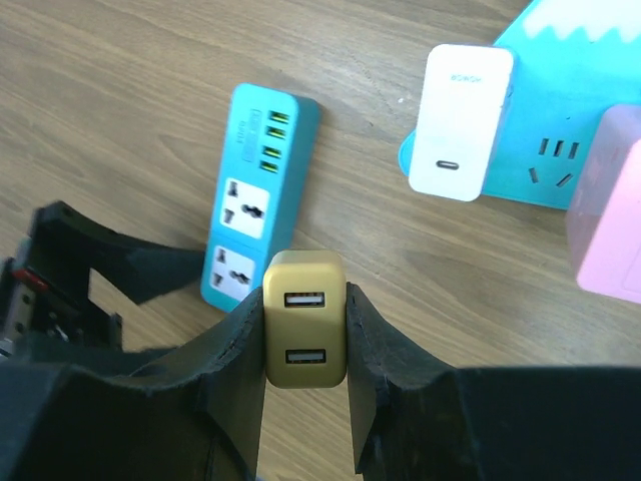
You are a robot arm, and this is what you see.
If a detector's box for the blue power strip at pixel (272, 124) landed squarely on the white charger, is the box displaced to the left or right of where it belongs?
Right
Would taping a card over the left half of the image leave the white charger mostly uncovered?
Yes
Sorting the blue power strip and the yellow plug by pixel row counted from the top, smallest first, which ends up first in the list: the yellow plug or the blue power strip?
The blue power strip
If the photo is revealed on screen with a downward wipe, which of the white charger or the yellow plug shows up first?
The white charger
Suppose someone stood far beyond both objects, looking straight back toward the camera. Which would be farther from them, the yellow plug or the blue power strip?
The yellow plug
If a torch held at the camera lights two identical objects, which ends up lit more weakly, the blue power strip or the white charger?
The blue power strip
